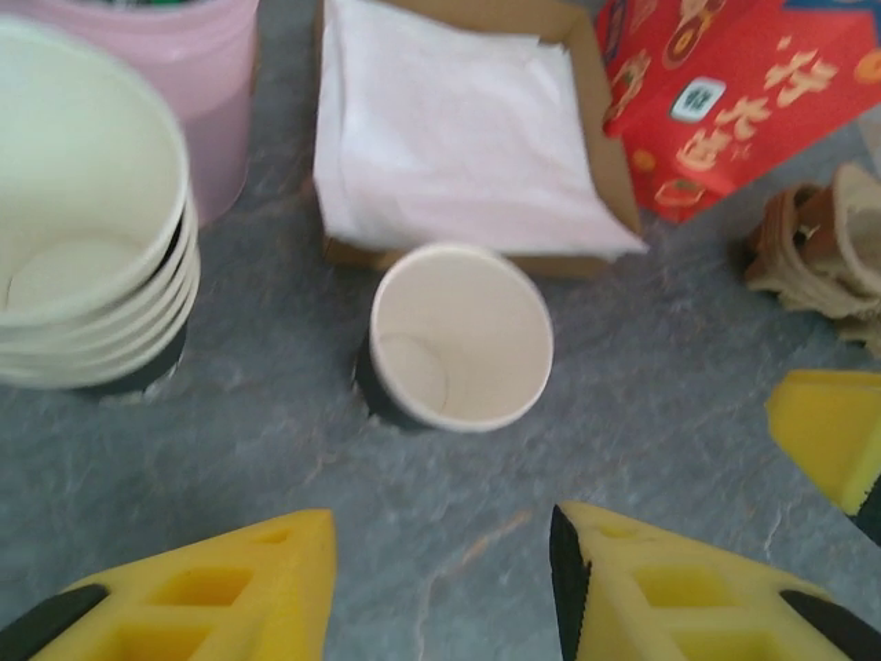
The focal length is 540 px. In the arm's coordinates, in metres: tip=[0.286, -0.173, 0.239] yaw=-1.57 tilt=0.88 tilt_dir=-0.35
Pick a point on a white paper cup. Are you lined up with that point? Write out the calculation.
White paper cup: at (457, 350)
Going straight down, the gripper lands at: (284, 533)
Gap right in the picture ≈ 0.087 m
Gap up in the picture ≈ 0.102 m
Picture right, in the arm's axes = (cos(yaw), sin(yaw)) = (cos(-1.57), sin(-1.57)) = (0.001, -1.000)
Picture up, in the arm's axes = (-sin(yaw), cos(yaw)) = (1.000, 0.001)
Move = gap right * picture right + gap up * picture up = 0.087 * (0.001, -1.000) + 0.102 * (1.000, 0.001) = (0.102, -0.087) m
New position = tip + move = (0.286, -0.173) + (0.102, -0.087) = (0.388, -0.260) m
Length of the move = sqrt(0.102^2 + (-0.087)^2) = 0.134 m
Lined up (within 0.02 m)? 0.134 >= 0.02, so no
